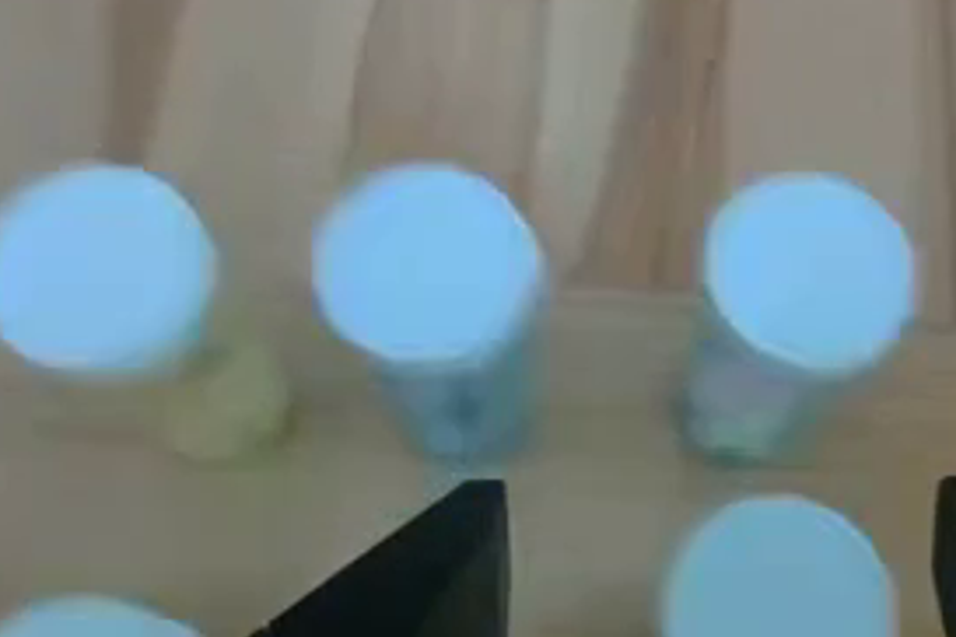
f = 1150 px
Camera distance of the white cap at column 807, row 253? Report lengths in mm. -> approx. 141mm
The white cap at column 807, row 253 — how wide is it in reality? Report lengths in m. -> approx. 0.026m
